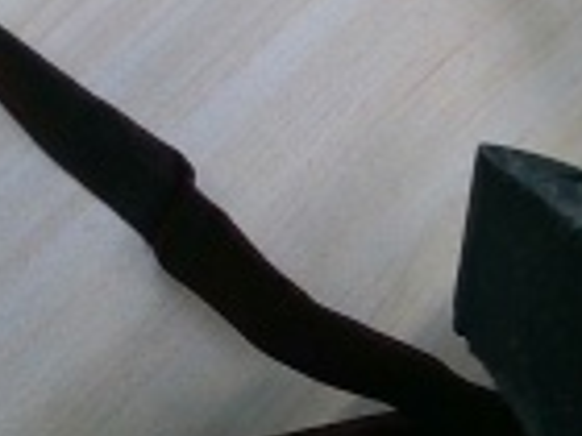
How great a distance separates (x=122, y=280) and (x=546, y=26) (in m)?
0.09

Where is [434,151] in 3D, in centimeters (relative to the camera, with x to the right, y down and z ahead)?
(2.3, -1.1, 15.6)

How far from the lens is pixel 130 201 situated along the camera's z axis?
143 millimetres

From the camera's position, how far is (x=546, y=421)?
0.09m

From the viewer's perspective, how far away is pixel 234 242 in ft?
0.46

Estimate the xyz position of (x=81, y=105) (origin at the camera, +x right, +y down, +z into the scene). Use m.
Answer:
(-0.035, -0.018, 0.144)

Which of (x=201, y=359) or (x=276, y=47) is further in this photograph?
(x=276, y=47)

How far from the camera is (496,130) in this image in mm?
159

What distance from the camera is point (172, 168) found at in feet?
0.47

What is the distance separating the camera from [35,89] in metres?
0.15

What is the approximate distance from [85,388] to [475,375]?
58 mm

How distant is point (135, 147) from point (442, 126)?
0.171 ft

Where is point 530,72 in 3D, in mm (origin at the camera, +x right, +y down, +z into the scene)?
(40, -25, 164)

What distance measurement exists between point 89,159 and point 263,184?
0.095ft

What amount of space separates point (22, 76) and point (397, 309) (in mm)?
71

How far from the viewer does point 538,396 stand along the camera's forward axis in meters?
0.09

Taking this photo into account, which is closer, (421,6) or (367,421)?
(367,421)

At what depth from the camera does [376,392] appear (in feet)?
0.45

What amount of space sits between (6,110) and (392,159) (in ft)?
0.21

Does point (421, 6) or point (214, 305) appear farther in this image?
point (421, 6)

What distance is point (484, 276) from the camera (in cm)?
10.2
